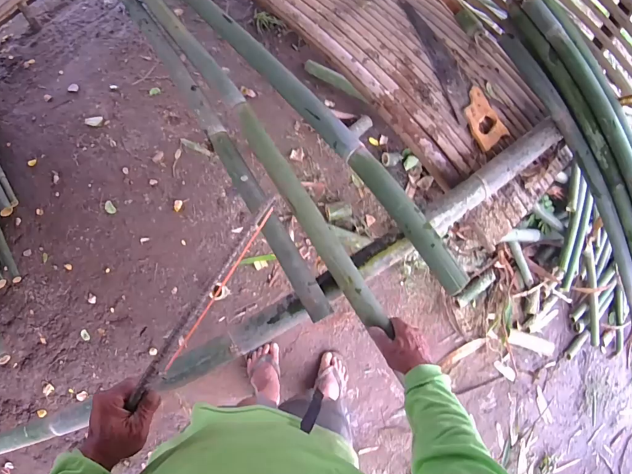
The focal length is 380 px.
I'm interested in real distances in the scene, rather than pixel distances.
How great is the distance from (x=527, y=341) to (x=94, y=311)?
5.615 ft

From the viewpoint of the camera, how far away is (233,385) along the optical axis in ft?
3.997

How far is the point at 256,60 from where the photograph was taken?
79.3cm

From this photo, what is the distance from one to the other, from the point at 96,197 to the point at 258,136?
0.919 m

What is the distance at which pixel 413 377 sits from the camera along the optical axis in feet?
1.842

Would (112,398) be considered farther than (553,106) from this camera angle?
No

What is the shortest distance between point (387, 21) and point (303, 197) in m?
0.601

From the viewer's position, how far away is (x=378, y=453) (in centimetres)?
124.8

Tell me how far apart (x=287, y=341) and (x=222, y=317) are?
23.9cm

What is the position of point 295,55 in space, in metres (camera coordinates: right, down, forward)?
(-0.054, -0.764, 1.477)

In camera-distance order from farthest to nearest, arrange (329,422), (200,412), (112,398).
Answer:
(329,422) → (200,412) → (112,398)

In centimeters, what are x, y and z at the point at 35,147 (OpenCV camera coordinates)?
(-121.1, -40.9, 130.1)

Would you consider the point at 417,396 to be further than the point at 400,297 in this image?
No

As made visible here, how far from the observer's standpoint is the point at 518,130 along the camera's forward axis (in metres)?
0.885

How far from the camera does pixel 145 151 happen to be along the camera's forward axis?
1356mm

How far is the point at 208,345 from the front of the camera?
707mm

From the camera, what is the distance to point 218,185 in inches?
53.31

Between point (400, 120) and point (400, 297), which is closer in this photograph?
point (400, 120)

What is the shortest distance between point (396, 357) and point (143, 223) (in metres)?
1.054

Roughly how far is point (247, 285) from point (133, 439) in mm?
988

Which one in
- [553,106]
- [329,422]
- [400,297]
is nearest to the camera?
[329,422]

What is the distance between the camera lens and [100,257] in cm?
123.4

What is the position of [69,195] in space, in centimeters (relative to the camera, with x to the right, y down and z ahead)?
(-97.0, -16.8, 127.3)
